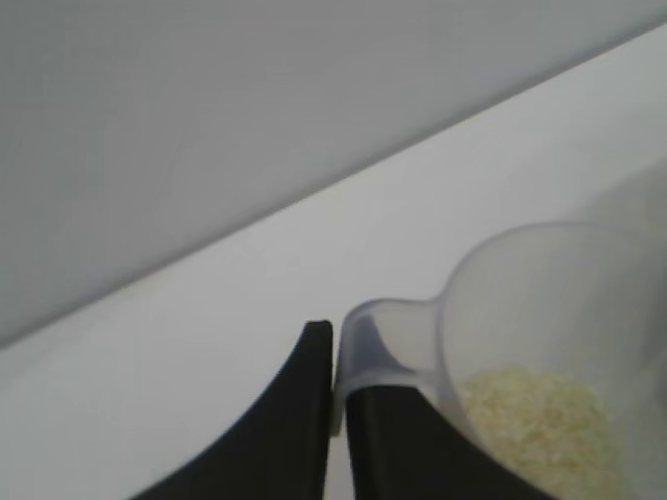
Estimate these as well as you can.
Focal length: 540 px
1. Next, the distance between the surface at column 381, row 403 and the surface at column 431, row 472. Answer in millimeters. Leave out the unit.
19
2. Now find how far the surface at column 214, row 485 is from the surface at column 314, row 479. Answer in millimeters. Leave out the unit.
12
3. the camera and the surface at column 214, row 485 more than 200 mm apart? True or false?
False
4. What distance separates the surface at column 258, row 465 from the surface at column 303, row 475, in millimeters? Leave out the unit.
6
